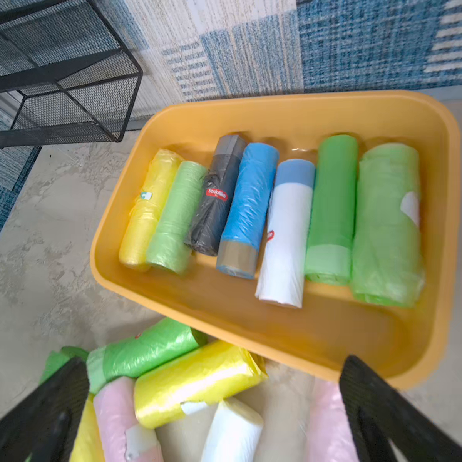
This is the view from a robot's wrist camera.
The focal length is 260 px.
**Question:** If a detector's box slid from the blue roll at pixel 241,235 onto the pink roll at pixel 128,440 by mistake, did it slide left or right?
**Answer:** Left

**Question:** If the arm carries something sideways from the pink roll at pixel 128,440 to the blue roll at pixel 241,235, which direction does it move across the picture, left or right?
**Answer:** Right

**Question:** Would cropping away the left half of the photo leave the green roll at pixel 387,281 in it?
**Answer:** Yes

**Question:** If you cut the photo in half but wanted to keep the green roll at pixel 387,281, which half would you throw away, left or right?
**Answer:** Left

